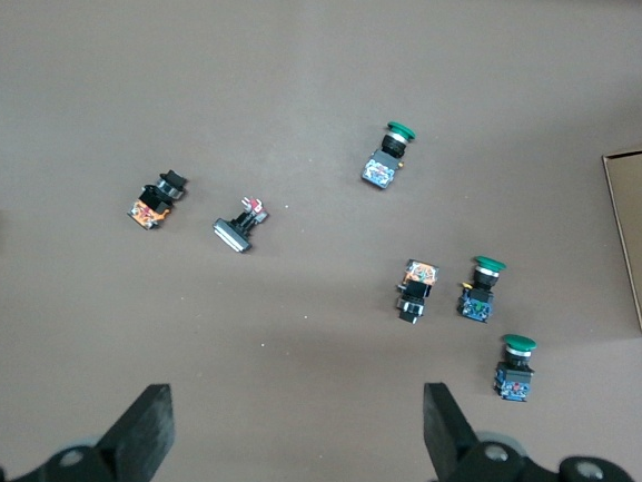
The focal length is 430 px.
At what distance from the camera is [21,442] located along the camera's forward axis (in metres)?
0.576

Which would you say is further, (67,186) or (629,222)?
(67,186)

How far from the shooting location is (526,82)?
20.98 inches

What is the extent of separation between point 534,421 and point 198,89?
610mm

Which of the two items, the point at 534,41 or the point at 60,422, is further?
the point at 60,422

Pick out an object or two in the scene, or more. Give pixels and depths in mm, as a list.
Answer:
- green-capped push-buttons [484, 288]: 533 mm

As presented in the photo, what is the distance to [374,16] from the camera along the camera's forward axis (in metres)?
0.533

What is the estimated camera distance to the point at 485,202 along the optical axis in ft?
1.780

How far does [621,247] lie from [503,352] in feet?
0.660

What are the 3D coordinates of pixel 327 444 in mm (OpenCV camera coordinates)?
(9, 269, 565)

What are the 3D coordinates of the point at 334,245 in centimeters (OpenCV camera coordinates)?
(1.7, 0.6, 55.0)

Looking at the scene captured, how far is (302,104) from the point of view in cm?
54.1

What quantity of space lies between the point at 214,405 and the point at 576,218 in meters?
0.528

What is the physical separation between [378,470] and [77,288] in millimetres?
462

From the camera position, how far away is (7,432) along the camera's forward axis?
0.576 m

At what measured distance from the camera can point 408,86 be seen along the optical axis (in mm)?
537

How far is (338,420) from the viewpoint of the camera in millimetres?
563
